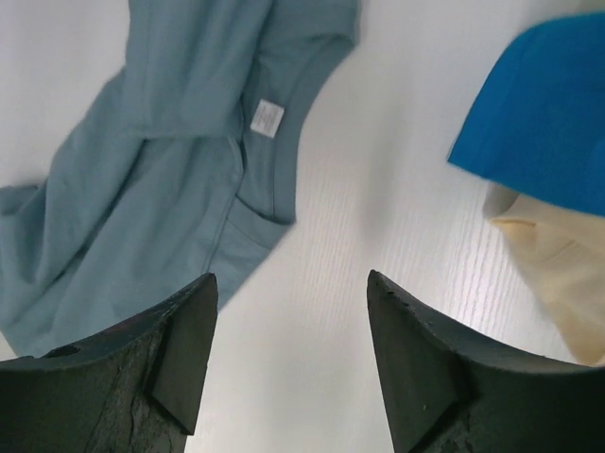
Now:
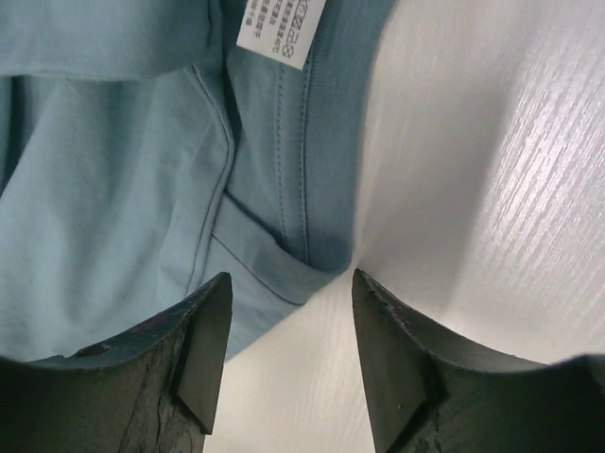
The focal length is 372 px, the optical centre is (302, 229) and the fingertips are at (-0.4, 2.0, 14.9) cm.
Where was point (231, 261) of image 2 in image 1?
[235, 232]
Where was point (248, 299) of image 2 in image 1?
[243, 252]
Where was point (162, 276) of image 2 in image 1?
[195, 246]
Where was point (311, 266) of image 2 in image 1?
[277, 223]
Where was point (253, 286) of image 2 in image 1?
[247, 242]
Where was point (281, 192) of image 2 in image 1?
[263, 192]
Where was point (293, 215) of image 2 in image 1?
[268, 201]
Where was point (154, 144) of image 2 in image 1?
[205, 173]
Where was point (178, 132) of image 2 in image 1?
[217, 166]
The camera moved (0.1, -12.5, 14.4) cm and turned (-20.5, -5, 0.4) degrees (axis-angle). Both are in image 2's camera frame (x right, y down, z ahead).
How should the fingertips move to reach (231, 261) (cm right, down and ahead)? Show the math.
Match in image 1: (235, 232)
Lens distortion: small
Without the rotation = (235, 232) rotated by (20.5, 5, -0.4) degrees = (265, 94)
Parallax in y = 94 - 261 = -167 px
Pixels from centre = 94 - 229 = -135 px
Depth = (focal length * move down - pixels from centre * move ahead) / parallax = (372 * (-12.5) - (-135) * 14.4) / (-167) = (-4650 - (-1944)) / (-167) = -2706 / (-167) = 16.2 cm
Right of the camera = (x - centre x) * depth / focal length = (231 - 302) * 16.2 / 372 = -3.1 cm
Down from the camera = (y - centre y) * depth / focal length = (261 - 229) * 16.2 / 372 = 1.4 cm
From the fingertips = (right, down, depth) - fingertips = (-3.1, 1.4, 16.2) - (-0.4, 2.0, 14.9) = (-2.7, -0.6, 1.3) cm
Between the fingers? maybe
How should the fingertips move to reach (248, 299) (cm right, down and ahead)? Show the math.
Match in image 1: (243, 252)
Lens distortion: small
Without the rotation = (243, 252) rotated by (20.5, 5, -0.4) degrees = (274, 116)
Parallax in y = 116 - 299 = -183 px
Pixels from centre = 116 - 229 = -113 px
Depth = (focal length * move down - pixels from centre * move ahead) / parallax = (372 * (-12.5) - (-113) * 14.4) / (-183) = (-4650 - (-1627.2)) / (-183) = -3022.8 / (-183) = 16.5 cm
Right of the camera = (x - centre x) * depth / focal length = (248 - 302) * 16.5 / 372 = -2.4 cm
Down from the camera = (y - centre y) * depth / focal length = (299 - 229) * 16.5 / 372 = 3.1 cm
From the fingertips = (right, down, depth) - fingertips = (-2.4, 3.1, 16.5) - (-0.4, 2.0, 14.9) = (-2.0, 1.1, 1.6) cm
Between the fingers? no
